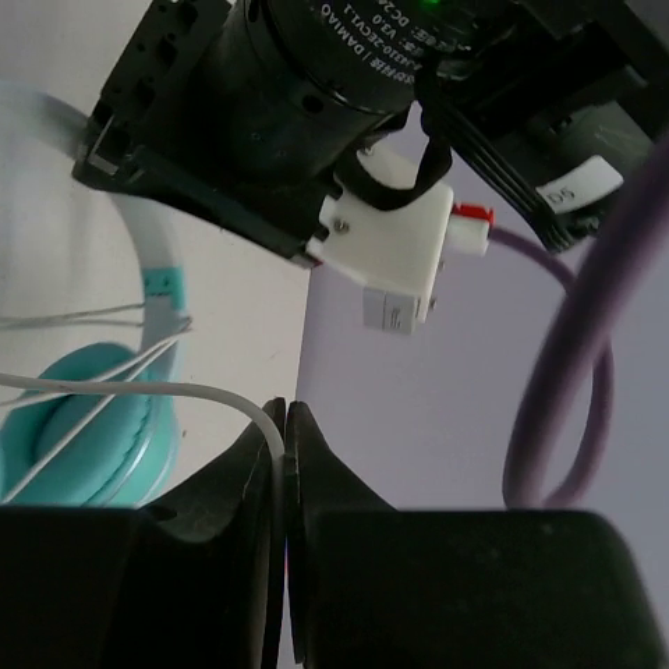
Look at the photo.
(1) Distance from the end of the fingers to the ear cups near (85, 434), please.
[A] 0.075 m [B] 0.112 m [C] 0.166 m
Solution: [B] 0.112 m
